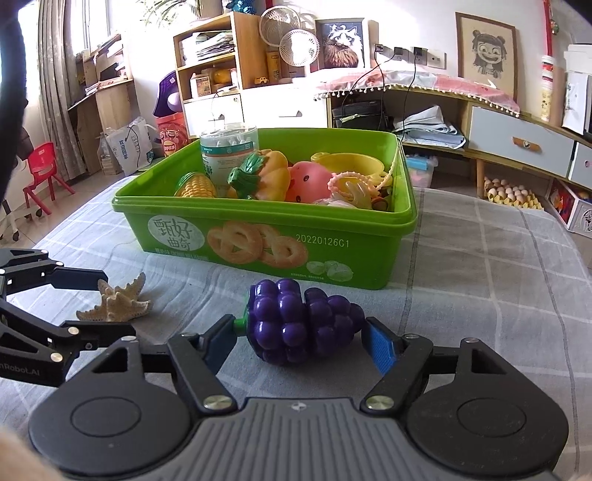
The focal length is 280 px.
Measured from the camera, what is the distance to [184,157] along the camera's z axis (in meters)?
0.303

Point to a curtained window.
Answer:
(80, 33)

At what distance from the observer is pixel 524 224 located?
0.250 metres

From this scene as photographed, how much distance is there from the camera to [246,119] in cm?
114.1

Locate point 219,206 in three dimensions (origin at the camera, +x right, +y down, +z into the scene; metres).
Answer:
(-0.053, -0.034, 0.179)

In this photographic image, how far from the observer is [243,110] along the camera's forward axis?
1115mm

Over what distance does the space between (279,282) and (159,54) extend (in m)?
2.034

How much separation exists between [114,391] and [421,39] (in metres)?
1.415

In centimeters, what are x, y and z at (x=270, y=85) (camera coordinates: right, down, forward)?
(-11.9, -73.9, 102.2)

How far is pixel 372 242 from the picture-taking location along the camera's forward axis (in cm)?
17.0

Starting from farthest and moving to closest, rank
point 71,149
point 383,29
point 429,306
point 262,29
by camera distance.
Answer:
point 71,149
point 262,29
point 383,29
point 429,306

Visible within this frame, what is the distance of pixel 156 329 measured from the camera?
0.584 feet

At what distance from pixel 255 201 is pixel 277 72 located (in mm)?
1322

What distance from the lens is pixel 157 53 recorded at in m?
1.308

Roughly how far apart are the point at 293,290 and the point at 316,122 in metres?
1.073

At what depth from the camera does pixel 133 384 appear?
0.056 meters

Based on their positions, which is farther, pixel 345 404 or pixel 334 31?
pixel 334 31

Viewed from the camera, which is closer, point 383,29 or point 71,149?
point 383,29
